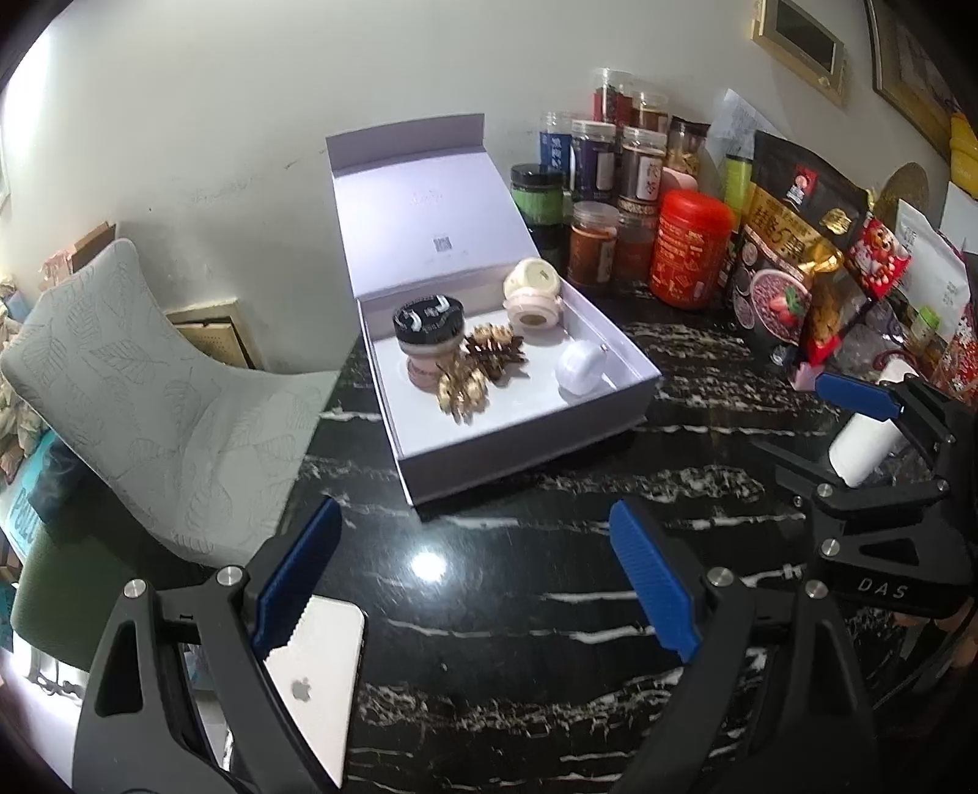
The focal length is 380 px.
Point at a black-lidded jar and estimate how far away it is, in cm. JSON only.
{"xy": [429, 326], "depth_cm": 33.0}
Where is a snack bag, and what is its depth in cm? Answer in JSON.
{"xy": [782, 252], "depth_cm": 31.4}
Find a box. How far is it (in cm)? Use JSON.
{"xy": [429, 216], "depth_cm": 43.0}
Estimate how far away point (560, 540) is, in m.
0.256
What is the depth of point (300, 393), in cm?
78.4
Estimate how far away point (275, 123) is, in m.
0.472
